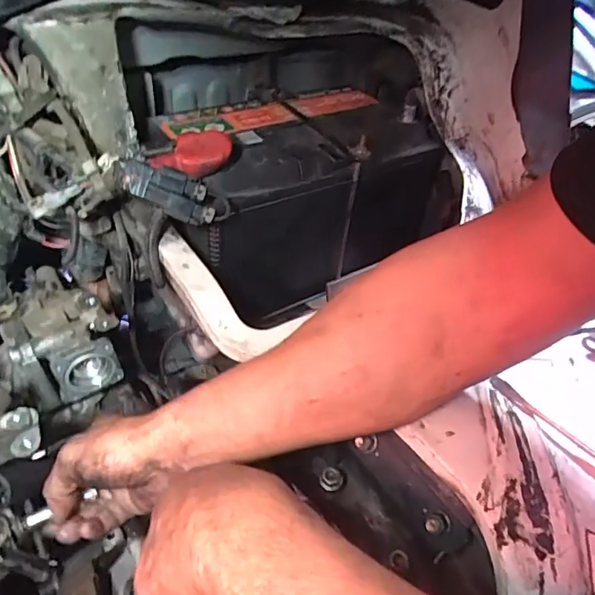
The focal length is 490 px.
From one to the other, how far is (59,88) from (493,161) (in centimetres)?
45.8

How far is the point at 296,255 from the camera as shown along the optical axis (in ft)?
1.791

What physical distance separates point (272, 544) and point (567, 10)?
479 millimetres

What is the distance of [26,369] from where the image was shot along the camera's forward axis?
436mm

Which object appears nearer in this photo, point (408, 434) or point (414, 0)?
point (408, 434)

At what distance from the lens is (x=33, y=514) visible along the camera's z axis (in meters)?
0.378

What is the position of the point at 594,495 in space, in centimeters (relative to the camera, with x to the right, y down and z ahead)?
(18.2, 12.1, 29.9)

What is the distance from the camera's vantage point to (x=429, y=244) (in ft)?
0.956

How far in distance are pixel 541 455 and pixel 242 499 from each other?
0.194 metres

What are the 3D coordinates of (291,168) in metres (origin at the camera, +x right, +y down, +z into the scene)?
(-0.006, -0.125, 0.475)

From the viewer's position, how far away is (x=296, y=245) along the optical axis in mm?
536

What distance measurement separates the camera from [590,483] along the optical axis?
1.008 feet

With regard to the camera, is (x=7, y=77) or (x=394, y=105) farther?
(x=394, y=105)

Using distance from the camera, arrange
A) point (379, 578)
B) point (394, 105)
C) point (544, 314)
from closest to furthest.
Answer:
point (379, 578)
point (544, 314)
point (394, 105)

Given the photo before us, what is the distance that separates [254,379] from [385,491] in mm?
120

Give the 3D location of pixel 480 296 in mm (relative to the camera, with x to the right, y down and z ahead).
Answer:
(100, 0, 268)

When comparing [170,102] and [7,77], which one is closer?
[7,77]

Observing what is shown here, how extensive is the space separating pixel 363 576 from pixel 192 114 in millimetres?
479

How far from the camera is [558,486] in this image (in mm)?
288

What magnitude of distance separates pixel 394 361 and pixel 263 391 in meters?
0.086

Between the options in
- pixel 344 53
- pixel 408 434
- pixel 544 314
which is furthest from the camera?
pixel 344 53

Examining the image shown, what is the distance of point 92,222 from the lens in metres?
0.461

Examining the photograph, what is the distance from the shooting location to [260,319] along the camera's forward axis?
576 millimetres
